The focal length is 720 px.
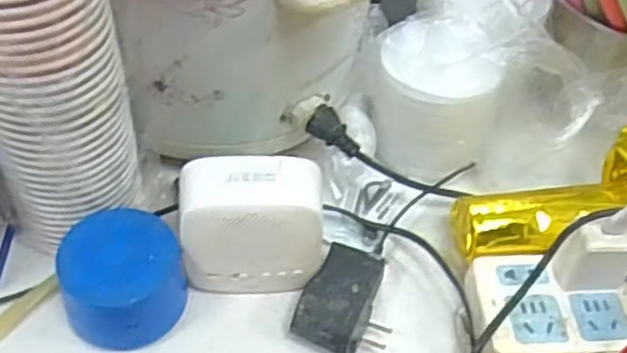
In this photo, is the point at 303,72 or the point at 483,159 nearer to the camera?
the point at 303,72

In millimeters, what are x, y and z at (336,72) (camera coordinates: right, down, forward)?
(17, -76, 534)

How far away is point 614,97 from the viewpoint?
55.0cm

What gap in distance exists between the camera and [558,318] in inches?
17.89

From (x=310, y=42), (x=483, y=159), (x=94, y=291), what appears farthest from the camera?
(x=483, y=159)

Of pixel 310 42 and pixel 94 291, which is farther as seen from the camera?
pixel 310 42

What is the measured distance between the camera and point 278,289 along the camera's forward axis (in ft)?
1.574

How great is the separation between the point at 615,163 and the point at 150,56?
33.3 cm

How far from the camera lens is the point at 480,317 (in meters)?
0.462

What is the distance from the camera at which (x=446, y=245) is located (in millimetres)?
530

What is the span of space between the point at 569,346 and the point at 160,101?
1.005ft

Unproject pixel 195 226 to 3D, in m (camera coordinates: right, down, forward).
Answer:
(-0.072, 0.030, 0.442)

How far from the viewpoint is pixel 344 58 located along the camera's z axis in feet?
1.748

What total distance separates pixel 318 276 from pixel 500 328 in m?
0.119

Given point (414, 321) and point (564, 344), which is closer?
point (564, 344)

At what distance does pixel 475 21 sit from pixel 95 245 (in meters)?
0.311

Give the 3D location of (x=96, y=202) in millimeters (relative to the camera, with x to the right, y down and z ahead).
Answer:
(-141, 17, 469)

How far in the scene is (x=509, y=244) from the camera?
1.610 ft

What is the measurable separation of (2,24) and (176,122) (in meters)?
0.159

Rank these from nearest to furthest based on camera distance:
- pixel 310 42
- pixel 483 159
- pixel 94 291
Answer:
1. pixel 94 291
2. pixel 310 42
3. pixel 483 159

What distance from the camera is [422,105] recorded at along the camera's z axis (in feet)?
1.727

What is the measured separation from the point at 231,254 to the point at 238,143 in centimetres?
9.7

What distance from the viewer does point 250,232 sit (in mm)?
443
